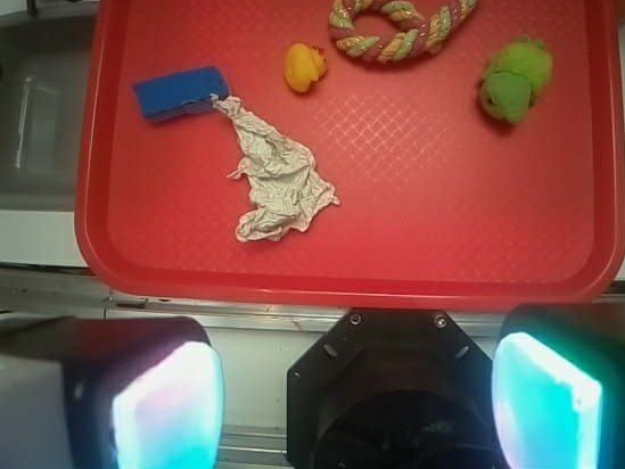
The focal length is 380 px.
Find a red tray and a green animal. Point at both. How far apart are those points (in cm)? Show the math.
Red tray: pixel (366, 264), depth ≈ 28.1 cm
Green animal: pixel (514, 81), depth ≈ 26.0 cm
Difference in the image plane ≈ 16.7 cm
Depth difference = 28.1 − 26.0 = 2.1 cm
Straight-line distance = √(difference in the image plane² + depth difference²) = √(16.7² + 2.1²) = 16.8 cm
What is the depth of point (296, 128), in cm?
28.9
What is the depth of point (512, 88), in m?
0.259
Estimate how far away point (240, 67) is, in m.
0.295
